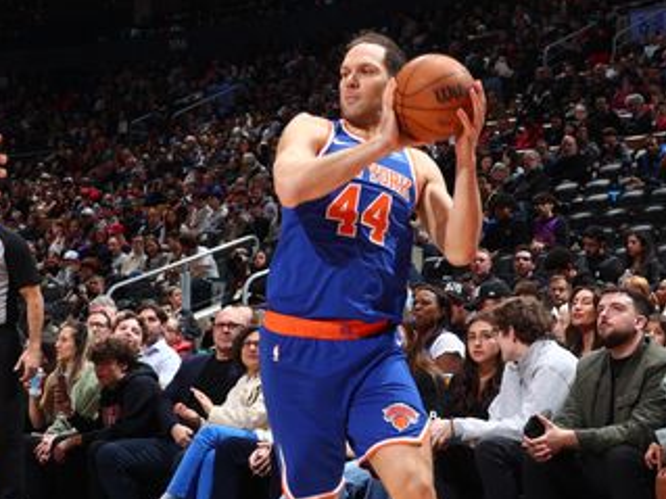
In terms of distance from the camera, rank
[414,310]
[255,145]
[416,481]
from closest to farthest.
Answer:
[416,481] < [414,310] < [255,145]

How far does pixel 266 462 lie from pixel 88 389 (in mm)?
1686

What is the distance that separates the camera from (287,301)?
4.30 m

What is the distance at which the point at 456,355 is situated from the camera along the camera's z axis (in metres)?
7.88

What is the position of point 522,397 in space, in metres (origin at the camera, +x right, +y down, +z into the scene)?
(0.82, 0.64, 6.59)

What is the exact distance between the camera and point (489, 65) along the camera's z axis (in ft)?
67.0

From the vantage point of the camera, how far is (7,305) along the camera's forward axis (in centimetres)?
738

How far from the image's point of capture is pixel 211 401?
313 inches

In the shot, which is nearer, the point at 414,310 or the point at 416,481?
the point at 416,481

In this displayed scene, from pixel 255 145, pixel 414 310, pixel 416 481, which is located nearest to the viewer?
pixel 416 481

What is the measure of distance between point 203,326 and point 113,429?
5.36 m

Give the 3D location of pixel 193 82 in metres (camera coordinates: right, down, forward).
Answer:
(-2.46, -2.93, 26.48)

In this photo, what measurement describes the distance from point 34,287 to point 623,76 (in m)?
11.4

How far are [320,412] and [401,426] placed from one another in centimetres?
27

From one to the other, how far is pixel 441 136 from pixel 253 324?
430cm

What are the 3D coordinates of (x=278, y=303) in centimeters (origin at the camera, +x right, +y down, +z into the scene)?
(-16, 15, 432)

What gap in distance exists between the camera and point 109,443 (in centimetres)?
780

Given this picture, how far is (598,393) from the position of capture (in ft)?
20.4

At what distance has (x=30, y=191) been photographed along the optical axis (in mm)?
23842

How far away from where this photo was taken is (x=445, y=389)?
722 cm

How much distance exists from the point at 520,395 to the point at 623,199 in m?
7.55
